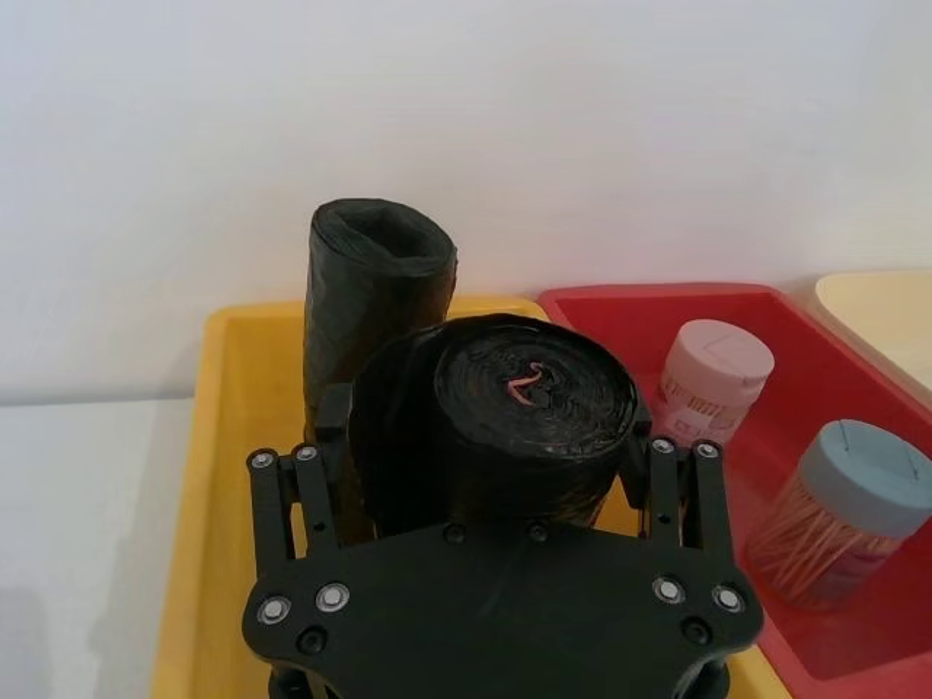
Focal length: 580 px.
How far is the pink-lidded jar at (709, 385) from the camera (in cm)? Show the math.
Real size ≈ 5.1 cm
Opposite edges: (666, 365), (752, 405)
Size in pixels = √((752 − 666)² + (405 − 365)²) = 95 px
Depth = focal length × real size / size in pixels = 580 × 5.1 / 95 = 31.1 cm
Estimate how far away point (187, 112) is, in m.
0.266
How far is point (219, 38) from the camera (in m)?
0.250
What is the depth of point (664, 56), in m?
0.292
